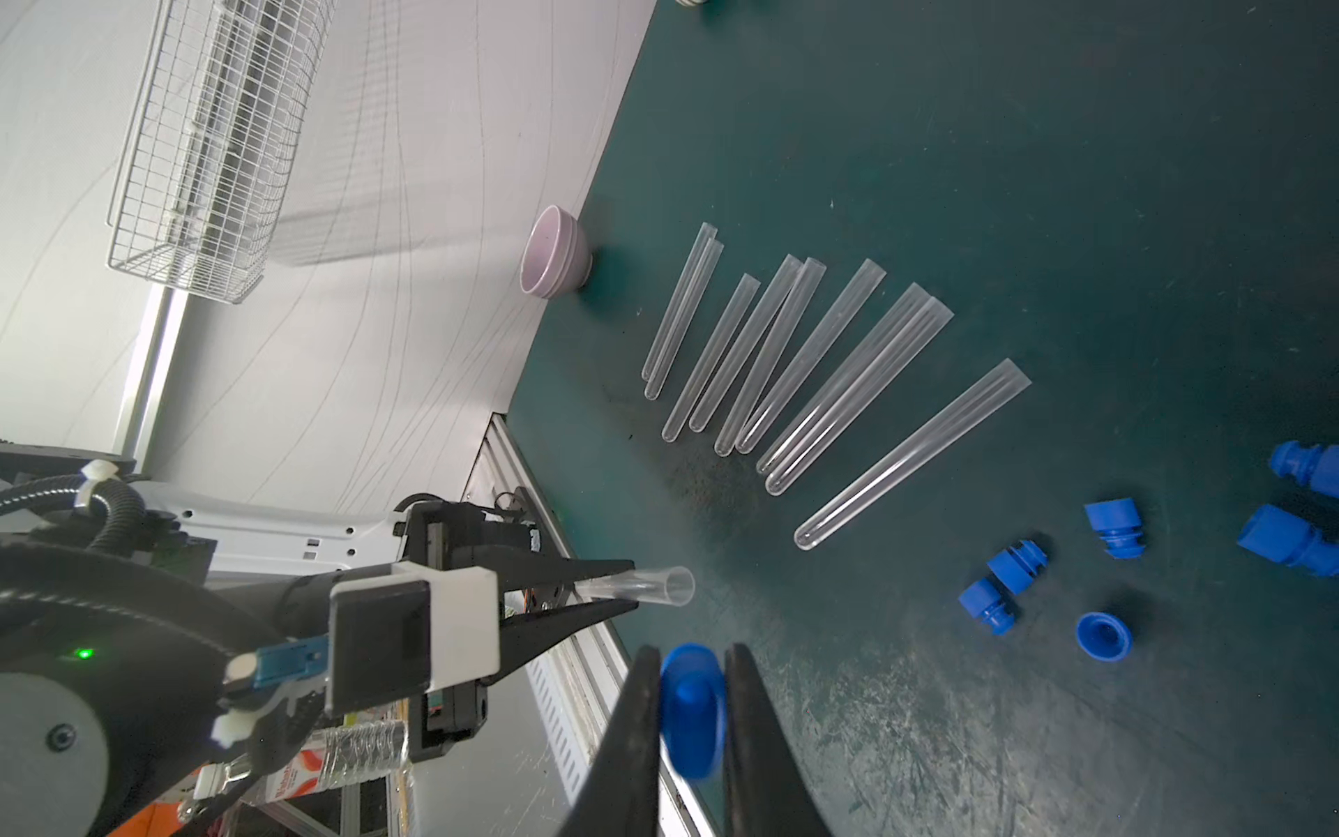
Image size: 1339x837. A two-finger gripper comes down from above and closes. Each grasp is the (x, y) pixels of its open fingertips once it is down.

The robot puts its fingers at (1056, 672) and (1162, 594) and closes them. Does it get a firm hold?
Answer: Yes

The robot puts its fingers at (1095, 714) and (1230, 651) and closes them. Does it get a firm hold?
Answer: No

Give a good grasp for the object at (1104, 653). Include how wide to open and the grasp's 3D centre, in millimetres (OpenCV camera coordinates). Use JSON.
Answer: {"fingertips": [[1079, 582], [1138, 694]], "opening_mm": 39, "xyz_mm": [168, 85, 187]}

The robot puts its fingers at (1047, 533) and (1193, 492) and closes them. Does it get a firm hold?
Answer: Yes

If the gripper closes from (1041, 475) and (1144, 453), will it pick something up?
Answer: No

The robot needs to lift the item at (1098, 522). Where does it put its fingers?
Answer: [[1068, 538], [1181, 521]]

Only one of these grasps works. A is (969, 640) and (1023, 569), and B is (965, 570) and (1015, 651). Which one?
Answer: B

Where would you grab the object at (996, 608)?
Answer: [[937, 576], [1057, 643]]

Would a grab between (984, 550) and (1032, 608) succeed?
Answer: Yes

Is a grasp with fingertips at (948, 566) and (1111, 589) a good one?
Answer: No

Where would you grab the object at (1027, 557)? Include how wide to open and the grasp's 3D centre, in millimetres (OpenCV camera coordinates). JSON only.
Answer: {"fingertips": [[993, 539], [1052, 598]], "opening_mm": 30, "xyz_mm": [152, 67, 213]}

